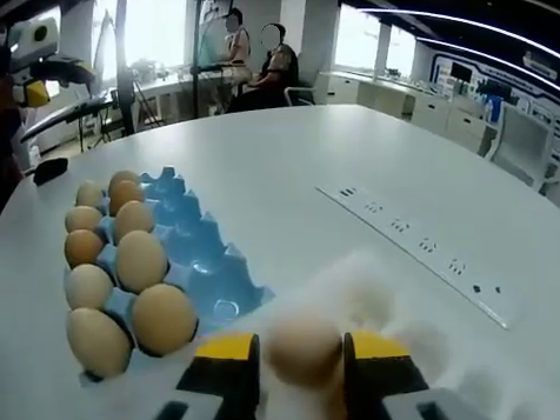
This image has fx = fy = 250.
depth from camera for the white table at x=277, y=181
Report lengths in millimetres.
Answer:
331mm
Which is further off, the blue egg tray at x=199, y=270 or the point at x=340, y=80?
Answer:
the point at x=340, y=80
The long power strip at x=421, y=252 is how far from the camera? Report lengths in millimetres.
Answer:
225mm
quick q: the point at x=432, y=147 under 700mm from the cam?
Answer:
yes
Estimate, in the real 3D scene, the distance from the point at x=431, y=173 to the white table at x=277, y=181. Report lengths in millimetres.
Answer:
294mm
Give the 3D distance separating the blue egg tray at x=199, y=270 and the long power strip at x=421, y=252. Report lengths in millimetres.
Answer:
214mm
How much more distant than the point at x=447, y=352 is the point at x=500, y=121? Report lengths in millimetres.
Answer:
950mm
